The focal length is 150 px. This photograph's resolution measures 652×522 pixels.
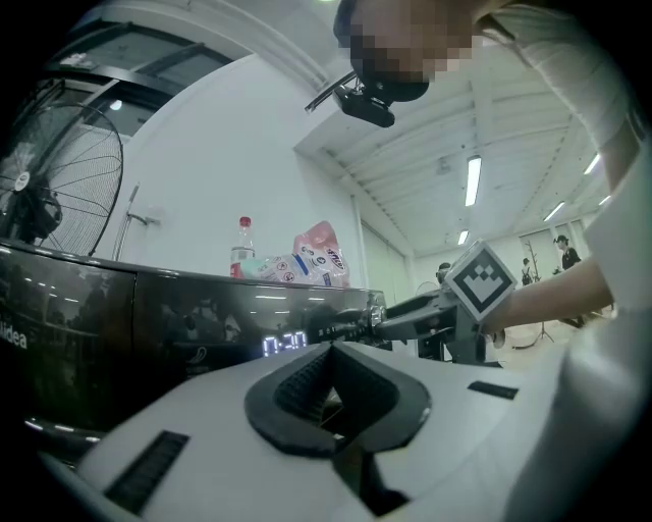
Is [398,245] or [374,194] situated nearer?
[374,194]

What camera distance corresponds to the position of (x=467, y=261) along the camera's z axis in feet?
0.44

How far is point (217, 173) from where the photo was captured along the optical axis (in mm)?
742

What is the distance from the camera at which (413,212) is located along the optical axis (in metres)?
3.14

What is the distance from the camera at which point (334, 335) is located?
15.2cm

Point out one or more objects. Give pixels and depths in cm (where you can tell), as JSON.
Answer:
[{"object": "red-capped bottle", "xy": [242, 250], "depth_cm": 36.2}, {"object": "lit display", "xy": [285, 344]}]

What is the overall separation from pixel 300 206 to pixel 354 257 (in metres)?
0.92

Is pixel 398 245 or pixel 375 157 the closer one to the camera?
pixel 375 157

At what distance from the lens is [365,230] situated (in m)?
2.64

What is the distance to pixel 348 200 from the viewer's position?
215.0cm

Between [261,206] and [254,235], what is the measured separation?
226mm

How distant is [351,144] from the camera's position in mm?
1637

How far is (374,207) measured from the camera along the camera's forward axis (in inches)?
108.69

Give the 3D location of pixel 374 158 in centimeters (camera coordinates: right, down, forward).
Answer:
(64.8, -145.4, 184.3)

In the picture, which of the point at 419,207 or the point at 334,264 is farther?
the point at 419,207

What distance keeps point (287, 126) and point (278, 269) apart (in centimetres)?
190.7

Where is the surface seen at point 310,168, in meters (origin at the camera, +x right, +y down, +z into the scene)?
(-0.192, -1.036, 1.523)

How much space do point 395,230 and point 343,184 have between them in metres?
2.15
